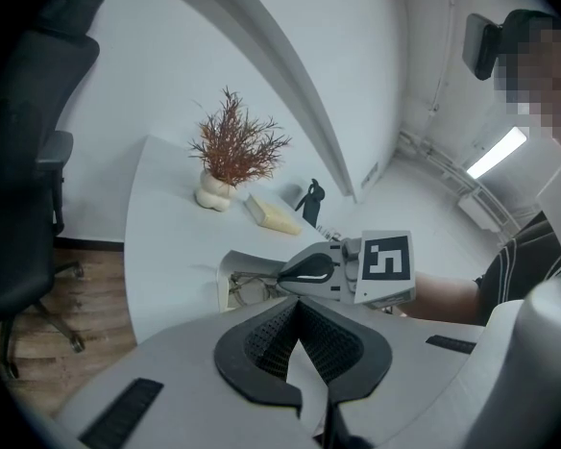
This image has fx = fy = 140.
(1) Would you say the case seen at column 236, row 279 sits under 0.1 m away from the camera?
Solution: no
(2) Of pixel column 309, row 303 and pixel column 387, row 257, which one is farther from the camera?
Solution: pixel column 387, row 257
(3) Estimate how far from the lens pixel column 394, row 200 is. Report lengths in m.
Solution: 2.677 m
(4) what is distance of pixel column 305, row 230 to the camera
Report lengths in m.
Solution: 0.858 m
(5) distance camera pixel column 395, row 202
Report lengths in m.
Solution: 2.663 m
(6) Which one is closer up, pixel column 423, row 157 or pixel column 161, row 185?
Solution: pixel column 161, row 185
